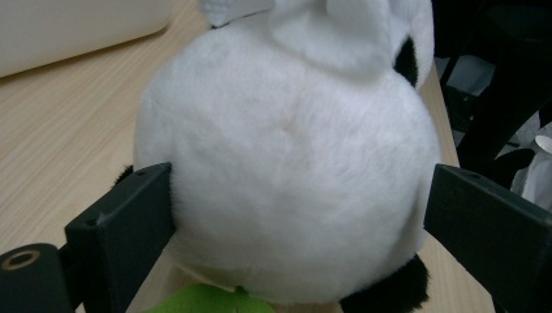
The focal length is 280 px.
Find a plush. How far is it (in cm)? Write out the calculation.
Pixel: (284, 119)
Endpoints: (134, 156), (439, 156)
Apparent size = 439 - 134 = 305 px
Real size ≈ 10.0 cm
Distance = focal length * real size / apparent size = 280 * 10.0 / 305 = 9.2 cm
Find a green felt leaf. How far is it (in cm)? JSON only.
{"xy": [210, 296], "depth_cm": 11.0}
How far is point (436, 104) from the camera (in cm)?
27.6
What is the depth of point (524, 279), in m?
0.059
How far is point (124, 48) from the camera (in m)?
0.262
